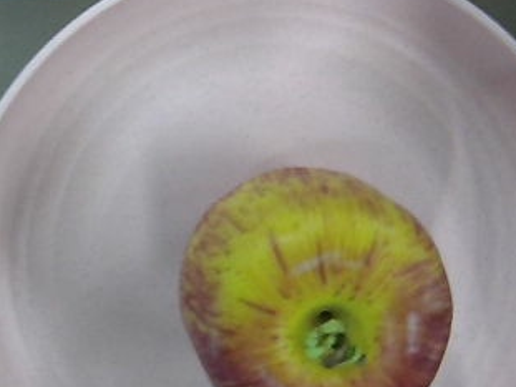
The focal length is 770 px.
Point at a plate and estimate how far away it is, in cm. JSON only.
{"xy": [239, 63], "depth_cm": 24.2}
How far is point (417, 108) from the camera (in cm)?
24.3
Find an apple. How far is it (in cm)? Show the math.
Location: (317, 296)
Edge pixels: (200, 361), (433, 244)
Apparent size = sqrt((433 - 200)^2 + (361 - 244)^2) = 261 px
True size: about 6.5 cm
Depth = focal length * true size / apparent size = 770 * 6.5 / 261 = 19.2 cm
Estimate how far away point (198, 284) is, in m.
0.199
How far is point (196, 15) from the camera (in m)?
0.231
